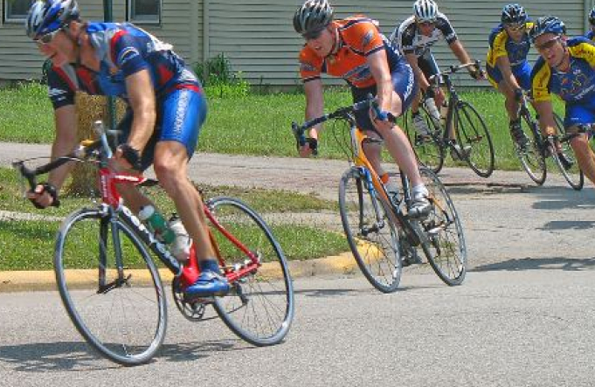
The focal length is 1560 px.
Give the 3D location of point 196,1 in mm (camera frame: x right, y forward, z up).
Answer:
(-1957, 30065, 3711)

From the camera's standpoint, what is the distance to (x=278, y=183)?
54.1ft

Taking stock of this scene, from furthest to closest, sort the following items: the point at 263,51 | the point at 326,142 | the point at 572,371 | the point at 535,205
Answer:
1. the point at 263,51
2. the point at 326,142
3. the point at 535,205
4. the point at 572,371

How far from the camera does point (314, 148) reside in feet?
33.0

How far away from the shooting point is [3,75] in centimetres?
3160

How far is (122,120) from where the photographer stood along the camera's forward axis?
8.17 meters

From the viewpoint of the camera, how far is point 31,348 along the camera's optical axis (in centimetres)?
825

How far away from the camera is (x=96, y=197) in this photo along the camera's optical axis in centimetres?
1431

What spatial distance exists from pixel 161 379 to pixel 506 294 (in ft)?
10.8

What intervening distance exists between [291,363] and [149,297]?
78cm

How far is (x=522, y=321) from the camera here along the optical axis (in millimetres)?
8901

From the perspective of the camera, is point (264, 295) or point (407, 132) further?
point (407, 132)

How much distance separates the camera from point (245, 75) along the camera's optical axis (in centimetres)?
3069

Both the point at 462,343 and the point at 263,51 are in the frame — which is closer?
the point at 462,343

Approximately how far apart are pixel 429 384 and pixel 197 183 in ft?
28.2

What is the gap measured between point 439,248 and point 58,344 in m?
3.21

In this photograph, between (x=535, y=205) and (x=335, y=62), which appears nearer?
(x=335, y=62)

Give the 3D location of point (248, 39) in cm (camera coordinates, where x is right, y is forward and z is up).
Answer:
(-96, 3061, 302)

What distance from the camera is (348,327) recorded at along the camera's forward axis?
8787mm

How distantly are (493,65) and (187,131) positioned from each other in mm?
9169

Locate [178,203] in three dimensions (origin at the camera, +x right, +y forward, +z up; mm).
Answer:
(-590, 7738, -48)

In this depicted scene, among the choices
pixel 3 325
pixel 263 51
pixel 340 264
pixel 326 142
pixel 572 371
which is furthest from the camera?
pixel 263 51

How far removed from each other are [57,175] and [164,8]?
22.7m
